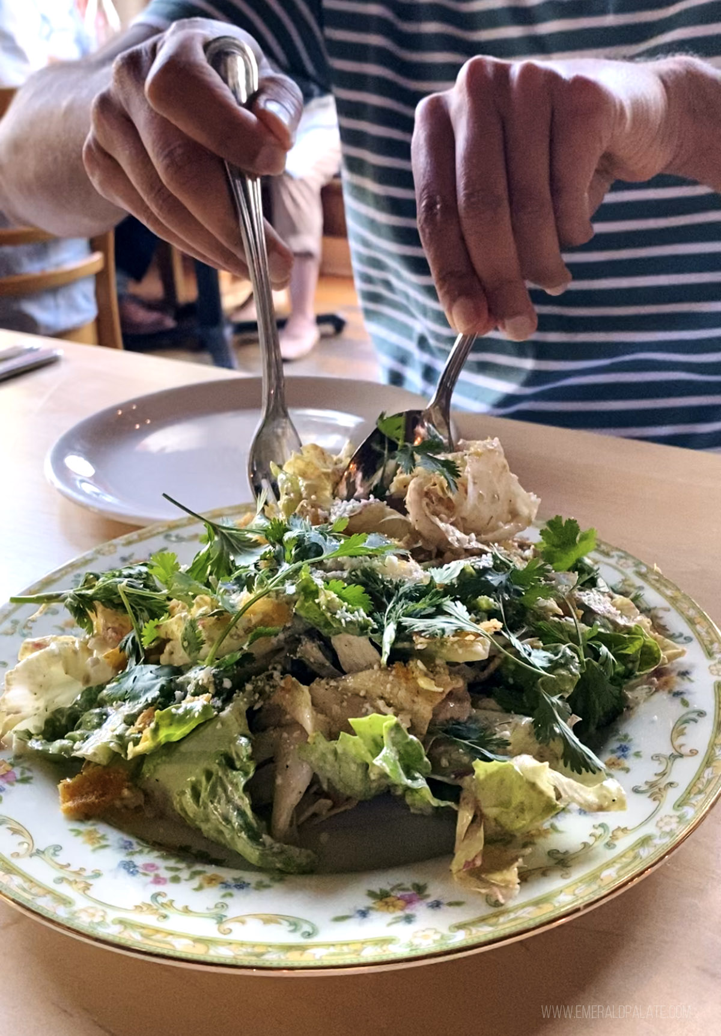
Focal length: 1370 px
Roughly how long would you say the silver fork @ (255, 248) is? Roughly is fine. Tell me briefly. 20 centimetres.
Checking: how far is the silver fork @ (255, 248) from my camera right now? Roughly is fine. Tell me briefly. About 60 centimetres from the camera.
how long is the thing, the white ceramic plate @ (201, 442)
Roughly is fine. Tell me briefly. It's 18 centimetres long.
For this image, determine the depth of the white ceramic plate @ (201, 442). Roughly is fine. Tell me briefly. Somewhere near 66 centimetres.
